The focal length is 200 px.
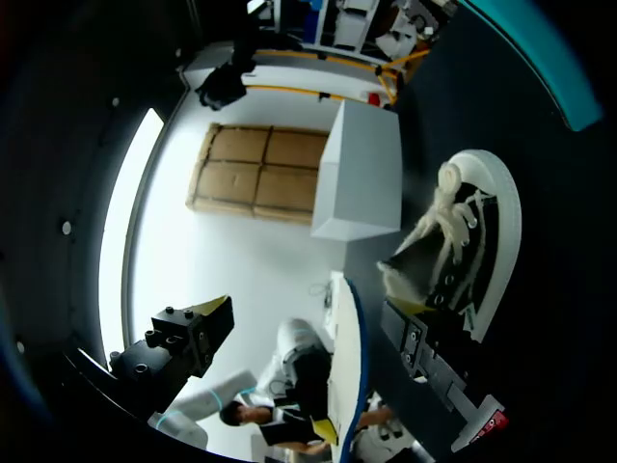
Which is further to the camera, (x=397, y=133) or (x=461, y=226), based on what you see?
(x=397, y=133)

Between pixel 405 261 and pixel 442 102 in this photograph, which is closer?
pixel 405 261

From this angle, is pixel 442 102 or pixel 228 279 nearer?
pixel 442 102

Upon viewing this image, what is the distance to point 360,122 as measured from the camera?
1.298 feet

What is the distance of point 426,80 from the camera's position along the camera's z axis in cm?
27.3

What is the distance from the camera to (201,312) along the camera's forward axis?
0.081m

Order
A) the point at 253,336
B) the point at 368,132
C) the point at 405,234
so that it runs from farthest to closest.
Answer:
the point at 253,336
the point at 368,132
the point at 405,234

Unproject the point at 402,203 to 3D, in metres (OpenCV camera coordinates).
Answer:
(0.189, -0.051, 0.380)

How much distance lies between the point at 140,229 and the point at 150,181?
1.601 feet

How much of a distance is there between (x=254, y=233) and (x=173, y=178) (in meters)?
1.012

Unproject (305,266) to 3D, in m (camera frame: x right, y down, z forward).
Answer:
(-0.029, 0.297, 1.576)

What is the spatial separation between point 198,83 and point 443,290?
109.97 inches

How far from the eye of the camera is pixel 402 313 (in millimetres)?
86

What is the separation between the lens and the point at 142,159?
1285mm

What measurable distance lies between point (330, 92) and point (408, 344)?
240.0 centimetres

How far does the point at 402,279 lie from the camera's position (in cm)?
14.3

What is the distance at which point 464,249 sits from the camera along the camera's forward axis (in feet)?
0.443

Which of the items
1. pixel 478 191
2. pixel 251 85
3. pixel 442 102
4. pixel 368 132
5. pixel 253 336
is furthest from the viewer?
pixel 253 336

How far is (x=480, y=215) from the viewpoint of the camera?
0.128 metres

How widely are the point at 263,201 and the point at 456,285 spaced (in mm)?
1464

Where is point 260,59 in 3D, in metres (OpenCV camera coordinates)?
(-0.502, -1.767, 1.548)

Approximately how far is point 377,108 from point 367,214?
26.9 centimetres

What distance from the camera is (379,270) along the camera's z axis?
44.3 centimetres
